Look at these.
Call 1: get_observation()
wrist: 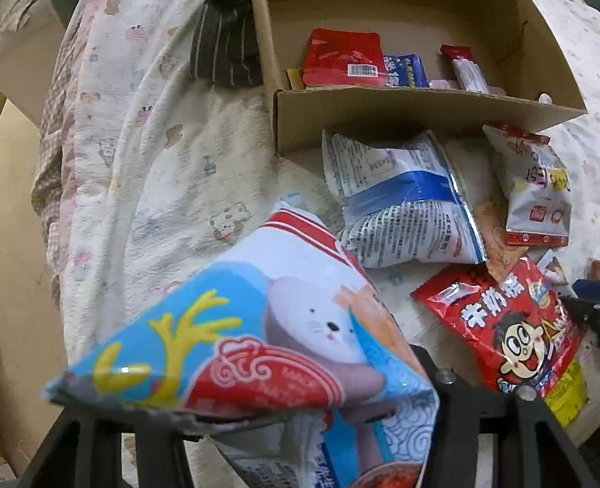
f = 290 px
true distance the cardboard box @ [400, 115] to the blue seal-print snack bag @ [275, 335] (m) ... 0.162
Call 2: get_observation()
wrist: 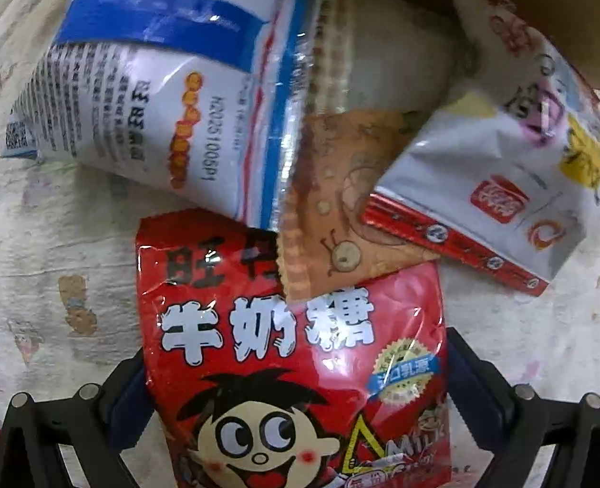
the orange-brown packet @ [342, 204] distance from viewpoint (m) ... 0.084
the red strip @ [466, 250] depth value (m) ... 0.083
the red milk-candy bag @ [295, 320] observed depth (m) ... 0.086
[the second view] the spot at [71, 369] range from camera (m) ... 0.103
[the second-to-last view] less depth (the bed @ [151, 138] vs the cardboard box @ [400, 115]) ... cardboard box
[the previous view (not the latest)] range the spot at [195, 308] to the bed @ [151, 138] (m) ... 0.216
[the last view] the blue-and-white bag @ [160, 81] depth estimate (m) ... 0.054
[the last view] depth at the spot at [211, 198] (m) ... 0.073
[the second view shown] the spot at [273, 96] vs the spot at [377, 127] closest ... spot at [273, 96]
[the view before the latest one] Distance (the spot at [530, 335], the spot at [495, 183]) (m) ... 0.134
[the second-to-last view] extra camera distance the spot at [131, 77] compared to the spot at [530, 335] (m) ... 0.088
